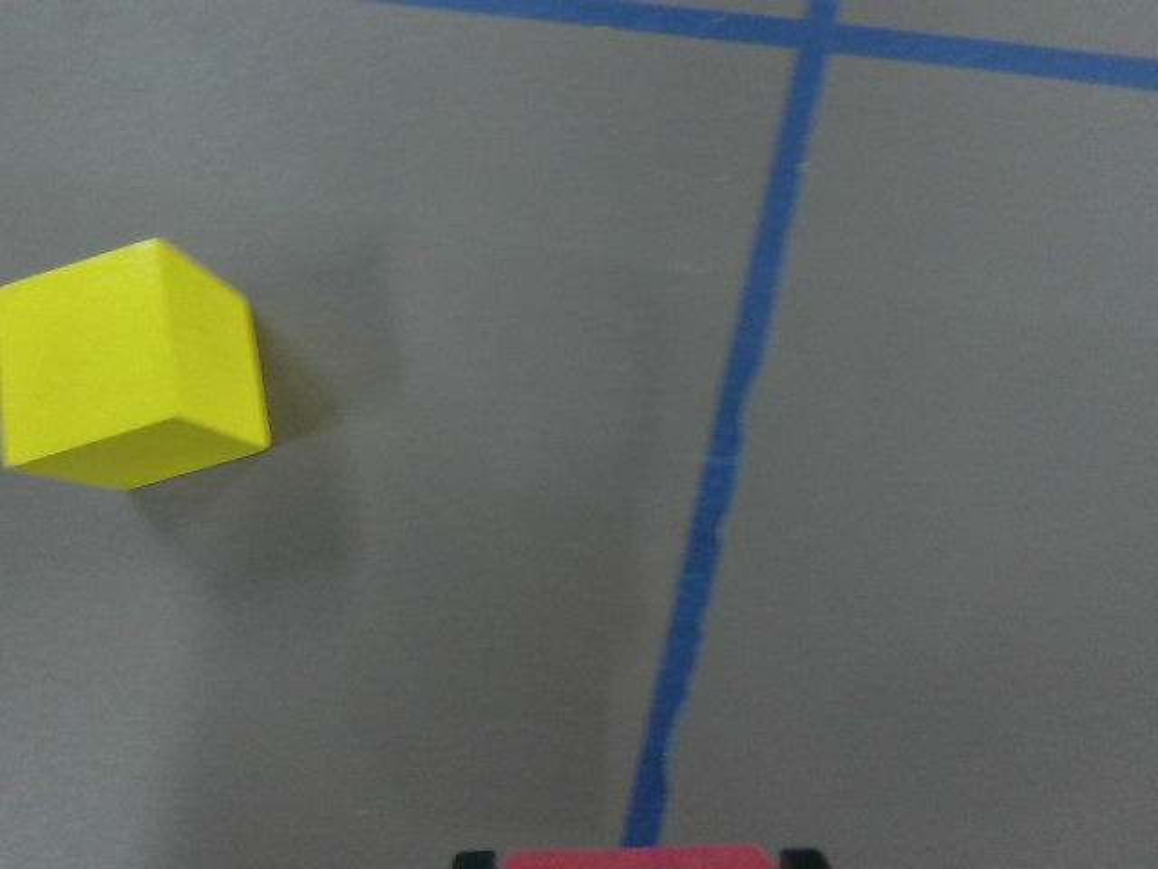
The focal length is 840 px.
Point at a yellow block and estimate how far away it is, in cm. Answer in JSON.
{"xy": [131, 370], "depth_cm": 21.2}
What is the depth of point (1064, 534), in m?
0.23
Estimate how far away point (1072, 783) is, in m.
0.22
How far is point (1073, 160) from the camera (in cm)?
24.3
